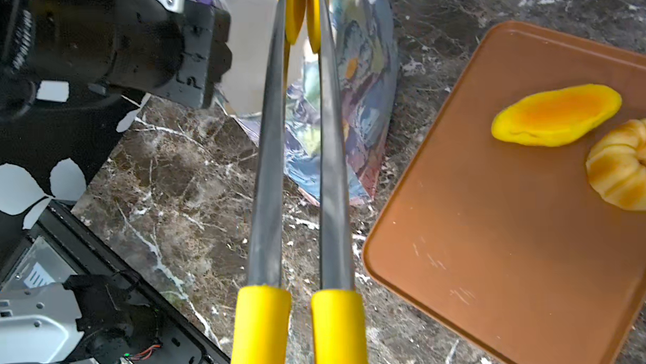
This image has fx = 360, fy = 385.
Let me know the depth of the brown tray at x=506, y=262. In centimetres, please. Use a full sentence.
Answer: The brown tray at x=506, y=262 is at a depth of 41.1 cm.
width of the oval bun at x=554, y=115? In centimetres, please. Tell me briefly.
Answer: For the oval bun at x=554, y=115, the width is 6.2 cm.
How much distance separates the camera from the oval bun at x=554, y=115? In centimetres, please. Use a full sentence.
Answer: In camera coordinates, the oval bun at x=554, y=115 has a depth of 40.2 cm.
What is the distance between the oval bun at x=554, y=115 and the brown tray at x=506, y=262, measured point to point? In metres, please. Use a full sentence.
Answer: The Euclidean distance from the oval bun at x=554, y=115 to the brown tray at x=506, y=262 measures 0.164 m.
